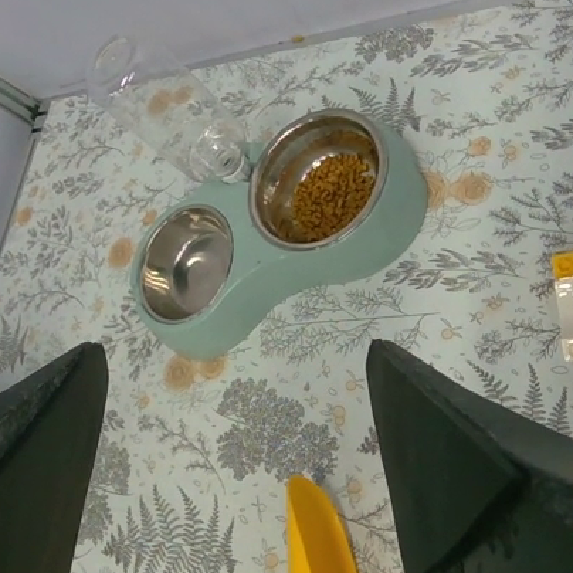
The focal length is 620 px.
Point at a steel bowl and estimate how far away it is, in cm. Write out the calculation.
Location: (332, 132)
Endpoints: (263, 235), (372, 125)
Size in the image = √((372 − 263)² + (235 − 125)²) = 155 px
Actual size ≈ 13.1 cm
Depth = focal length × actual size / size in the image = 620 × 13.1 / 155 = 52.4 cm
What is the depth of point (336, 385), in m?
0.517
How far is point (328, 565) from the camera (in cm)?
42.9
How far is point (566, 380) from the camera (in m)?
0.421
